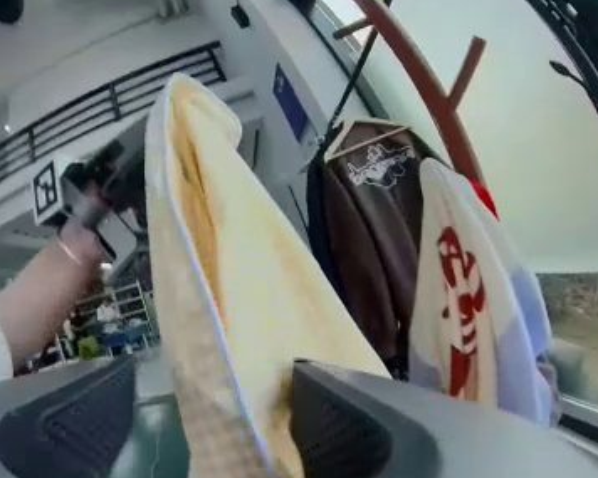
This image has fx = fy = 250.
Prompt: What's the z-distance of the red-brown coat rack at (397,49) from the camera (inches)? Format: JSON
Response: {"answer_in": 12.3}

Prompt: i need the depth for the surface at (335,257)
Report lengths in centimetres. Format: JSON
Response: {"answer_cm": 91.8}

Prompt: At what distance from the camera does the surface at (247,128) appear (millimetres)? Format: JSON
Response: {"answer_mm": 2416}

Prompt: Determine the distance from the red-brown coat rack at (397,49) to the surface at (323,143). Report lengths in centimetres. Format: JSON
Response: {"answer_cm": 70.9}

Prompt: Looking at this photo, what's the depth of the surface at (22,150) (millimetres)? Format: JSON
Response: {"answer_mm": 1900}

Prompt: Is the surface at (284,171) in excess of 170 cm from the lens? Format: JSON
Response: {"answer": true}

